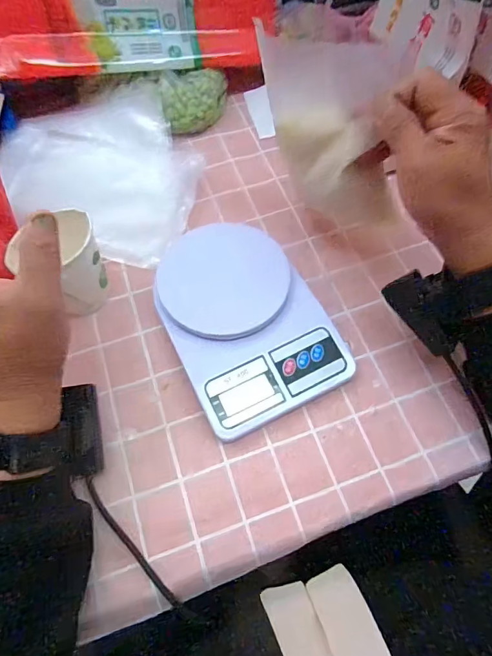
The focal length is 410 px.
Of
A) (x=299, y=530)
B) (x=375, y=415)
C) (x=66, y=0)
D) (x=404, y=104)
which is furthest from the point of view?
(x=66, y=0)

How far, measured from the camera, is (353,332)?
398mm

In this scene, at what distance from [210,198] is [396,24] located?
0.259 m

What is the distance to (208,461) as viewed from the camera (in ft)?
1.137

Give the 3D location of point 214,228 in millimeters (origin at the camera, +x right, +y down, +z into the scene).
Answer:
(-31, -98, 406)

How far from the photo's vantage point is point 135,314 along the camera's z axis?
41.0 cm

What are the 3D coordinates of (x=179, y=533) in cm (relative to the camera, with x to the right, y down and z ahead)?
(-5.2, 16.1, 32.4)

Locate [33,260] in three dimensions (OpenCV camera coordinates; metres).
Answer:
(-0.126, -0.040, 0.247)

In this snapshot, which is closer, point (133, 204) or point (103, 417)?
point (103, 417)

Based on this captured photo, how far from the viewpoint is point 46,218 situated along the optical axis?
25.6 centimetres

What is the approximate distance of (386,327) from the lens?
1.294ft

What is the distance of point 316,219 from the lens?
457 mm

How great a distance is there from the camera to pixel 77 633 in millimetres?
281

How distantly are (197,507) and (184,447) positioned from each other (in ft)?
0.162

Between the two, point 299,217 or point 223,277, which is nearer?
point 223,277

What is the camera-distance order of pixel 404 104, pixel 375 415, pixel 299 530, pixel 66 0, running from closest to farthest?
pixel 404 104 → pixel 299 530 → pixel 375 415 → pixel 66 0

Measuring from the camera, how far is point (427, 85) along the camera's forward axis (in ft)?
0.907

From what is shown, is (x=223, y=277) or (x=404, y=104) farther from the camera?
(x=223, y=277)

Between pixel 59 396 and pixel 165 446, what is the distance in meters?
0.106

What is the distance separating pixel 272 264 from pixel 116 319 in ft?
0.531

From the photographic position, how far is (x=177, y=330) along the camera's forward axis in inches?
14.62

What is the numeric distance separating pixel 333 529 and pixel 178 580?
0.125 m

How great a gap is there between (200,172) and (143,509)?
1.128 feet
